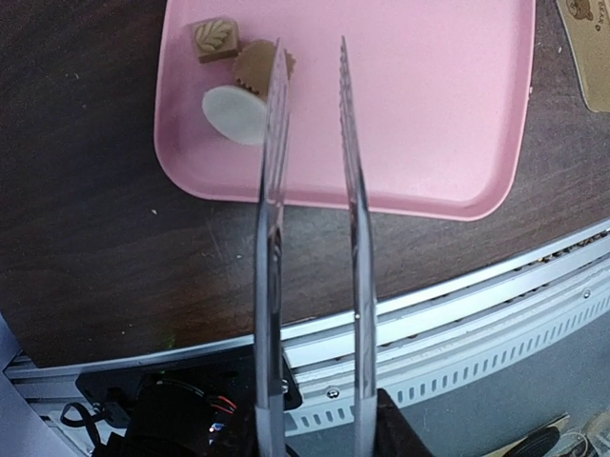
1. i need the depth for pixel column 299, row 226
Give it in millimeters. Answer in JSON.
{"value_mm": 194}
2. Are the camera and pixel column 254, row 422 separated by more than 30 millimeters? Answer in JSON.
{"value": true}
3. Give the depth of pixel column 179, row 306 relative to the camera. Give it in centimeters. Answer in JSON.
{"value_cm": 20.6}
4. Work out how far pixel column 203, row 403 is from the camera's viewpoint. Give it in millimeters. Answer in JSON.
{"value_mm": 218}
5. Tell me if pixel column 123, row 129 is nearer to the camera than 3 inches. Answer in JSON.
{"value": false}
